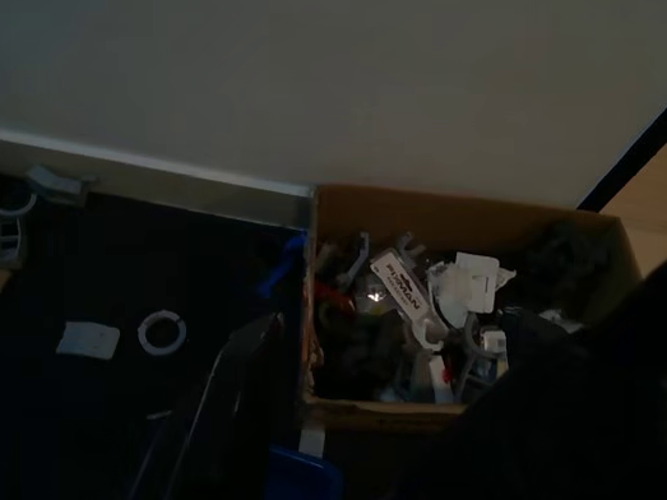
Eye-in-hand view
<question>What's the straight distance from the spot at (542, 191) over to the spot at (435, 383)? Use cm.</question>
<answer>25.6 centimetres</answer>
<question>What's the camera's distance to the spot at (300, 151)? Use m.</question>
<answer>0.600 metres</answer>
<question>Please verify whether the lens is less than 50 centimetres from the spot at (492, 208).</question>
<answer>No</answer>
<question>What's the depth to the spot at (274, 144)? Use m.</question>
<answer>0.595 metres</answer>
